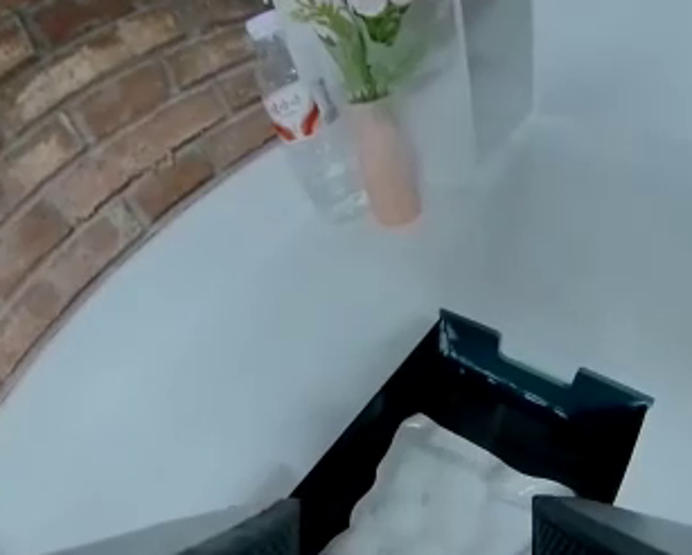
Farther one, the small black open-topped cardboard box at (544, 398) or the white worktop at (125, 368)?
The white worktop.

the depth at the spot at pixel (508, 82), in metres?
0.500 metres.

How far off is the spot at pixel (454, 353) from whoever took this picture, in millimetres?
212 millimetres.

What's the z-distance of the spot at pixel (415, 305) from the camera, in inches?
11.0 inches.

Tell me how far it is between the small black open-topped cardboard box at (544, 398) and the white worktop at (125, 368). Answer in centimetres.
38.8 centimetres.

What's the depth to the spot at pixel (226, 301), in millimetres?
357 millimetres.

